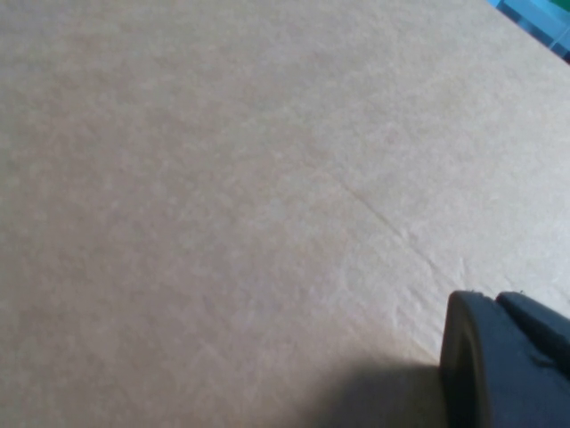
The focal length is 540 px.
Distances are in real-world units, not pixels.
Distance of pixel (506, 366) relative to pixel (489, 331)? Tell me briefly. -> Somewhere around 1.2 centimeters.
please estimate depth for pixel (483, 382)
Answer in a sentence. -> That's 8.1 centimeters.
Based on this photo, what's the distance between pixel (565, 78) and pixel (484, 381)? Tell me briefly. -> Just about 18.7 centimeters.
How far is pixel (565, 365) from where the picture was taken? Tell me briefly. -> Somewhere near 8.7 centimeters.
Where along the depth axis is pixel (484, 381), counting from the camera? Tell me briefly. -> 8.1 centimeters.
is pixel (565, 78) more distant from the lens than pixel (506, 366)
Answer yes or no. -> Yes.
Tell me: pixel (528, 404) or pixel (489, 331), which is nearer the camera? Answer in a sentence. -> Pixel (528, 404) sits closer.
